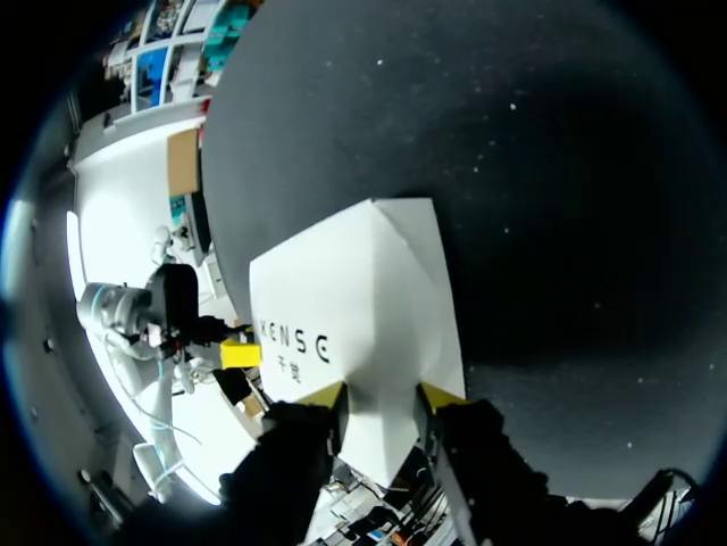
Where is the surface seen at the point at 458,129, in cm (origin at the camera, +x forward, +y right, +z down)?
(8.8, 3.7, -7.6)

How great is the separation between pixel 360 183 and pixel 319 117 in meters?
0.071

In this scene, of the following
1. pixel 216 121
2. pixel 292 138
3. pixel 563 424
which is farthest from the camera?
pixel 216 121

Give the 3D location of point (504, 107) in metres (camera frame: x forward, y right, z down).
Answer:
(0.069, 0.054, -0.080)

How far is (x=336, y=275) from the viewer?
0.113 m

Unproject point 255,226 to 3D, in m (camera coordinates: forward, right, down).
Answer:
(0.290, -0.174, -0.090)

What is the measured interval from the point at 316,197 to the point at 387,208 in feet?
0.342

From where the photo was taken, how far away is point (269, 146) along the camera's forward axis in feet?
0.657

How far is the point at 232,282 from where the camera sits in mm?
529

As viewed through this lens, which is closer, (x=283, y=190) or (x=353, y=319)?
(x=353, y=319)

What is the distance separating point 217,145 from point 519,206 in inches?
21.82

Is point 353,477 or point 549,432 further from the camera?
point 353,477

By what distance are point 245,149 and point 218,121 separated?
0.766 ft

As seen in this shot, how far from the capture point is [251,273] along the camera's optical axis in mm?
215

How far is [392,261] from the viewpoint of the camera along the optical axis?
10.0 cm

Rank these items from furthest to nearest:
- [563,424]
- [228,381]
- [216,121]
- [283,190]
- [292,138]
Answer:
[228,381] → [216,121] → [283,190] → [292,138] → [563,424]

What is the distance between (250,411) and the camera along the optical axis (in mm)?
2354

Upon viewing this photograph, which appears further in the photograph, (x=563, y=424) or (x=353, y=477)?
(x=353, y=477)

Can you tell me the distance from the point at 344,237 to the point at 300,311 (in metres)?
0.060

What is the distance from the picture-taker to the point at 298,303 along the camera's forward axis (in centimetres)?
14.3

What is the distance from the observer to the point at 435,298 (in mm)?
114

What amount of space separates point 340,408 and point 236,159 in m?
0.376

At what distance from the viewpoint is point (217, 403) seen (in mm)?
2434
